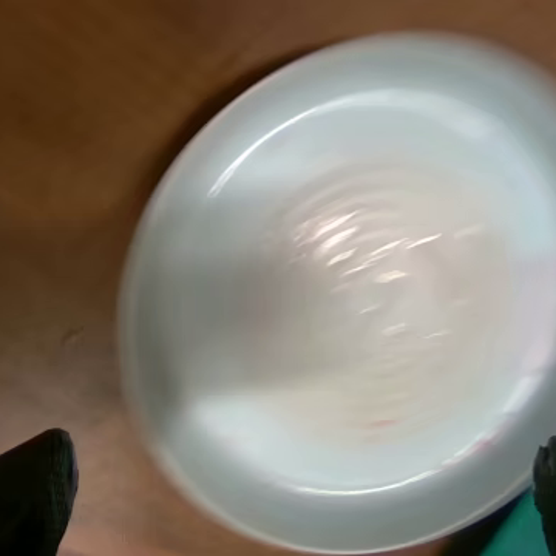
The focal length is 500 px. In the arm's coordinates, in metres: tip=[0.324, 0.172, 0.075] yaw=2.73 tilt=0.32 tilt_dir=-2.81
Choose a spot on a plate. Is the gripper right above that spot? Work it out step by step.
Plate: pixel (376, 288)
Going straight down, the gripper lands at: (248, 325)
Offset right in the image: about 0.044 m
Offset up in the image: about 0.012 m
Image right, in the arm's axes = (cos(yaw), sin(yaw)) = (cos(2.73), sin(2.73)) = (-0.916, 0.400)
Image up, in the arm's axes = (-sin(yaw), cos(yaw)) = (-0.400, -0.916)
Move = offset right * image right + offset up * image up = 0.044 * (-0.916, 0.400) + 0.012 * (-0.400, -0.916) = (-0.045, 0.007) m
New position = tip + move = (0.324, 0.172) + (-0.045, 0.007) = (0.279, 0.179) m
Length of the move = sqrt((-0.045)^2 + 0.007^2) = 0.046 m
Lined up (within 0.02 m)? 0.046 >= 0.02, so no
